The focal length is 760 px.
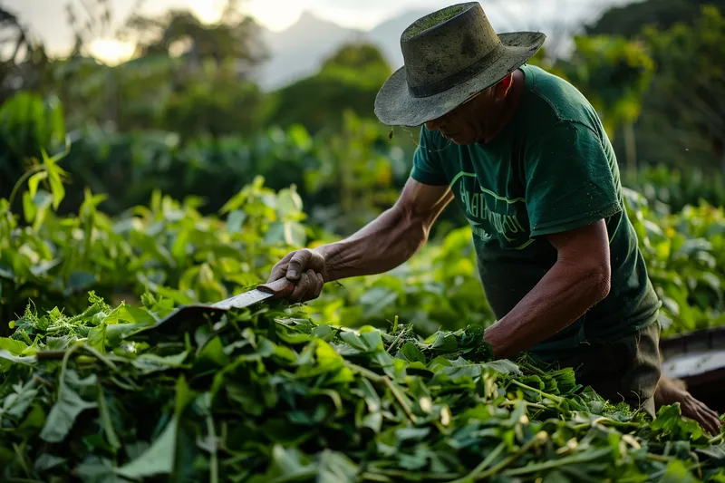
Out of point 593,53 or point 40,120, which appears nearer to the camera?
point 40,120

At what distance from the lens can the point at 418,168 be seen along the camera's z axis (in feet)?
9.31

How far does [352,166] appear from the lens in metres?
8.11

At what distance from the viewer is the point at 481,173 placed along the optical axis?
2492 millimetres

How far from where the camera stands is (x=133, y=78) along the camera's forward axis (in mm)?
28047

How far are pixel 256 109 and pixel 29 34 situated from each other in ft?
67.3

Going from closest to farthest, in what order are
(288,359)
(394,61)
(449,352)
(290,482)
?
1. (290,482)
2. (288,359)
3. (449,352)
4. (394,61)

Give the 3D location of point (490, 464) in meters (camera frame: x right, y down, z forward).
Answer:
(0.25, 0.44, 1.50)

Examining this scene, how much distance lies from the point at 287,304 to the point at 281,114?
986 inches

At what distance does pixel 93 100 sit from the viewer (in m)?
26.5

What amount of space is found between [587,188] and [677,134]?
23372 millimetres

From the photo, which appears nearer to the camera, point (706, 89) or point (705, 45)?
point (705, 45)

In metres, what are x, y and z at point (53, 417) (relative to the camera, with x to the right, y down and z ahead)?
(-0.62, 0.35, 1.54)

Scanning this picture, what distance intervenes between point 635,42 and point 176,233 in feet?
37.7

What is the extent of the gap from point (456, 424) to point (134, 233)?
125 inches

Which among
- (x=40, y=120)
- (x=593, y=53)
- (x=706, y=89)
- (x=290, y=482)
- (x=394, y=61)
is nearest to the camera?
(x=290, y=482)

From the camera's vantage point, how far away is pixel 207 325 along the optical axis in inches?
68.3

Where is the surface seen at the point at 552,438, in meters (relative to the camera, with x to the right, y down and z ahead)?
(0.39, 0.41, 1.58)

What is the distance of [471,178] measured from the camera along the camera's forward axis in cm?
257

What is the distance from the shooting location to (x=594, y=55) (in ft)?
40.2

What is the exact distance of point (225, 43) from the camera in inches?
1681

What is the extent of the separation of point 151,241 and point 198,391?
283 cm

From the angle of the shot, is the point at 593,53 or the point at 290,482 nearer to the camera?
the point at 290,482
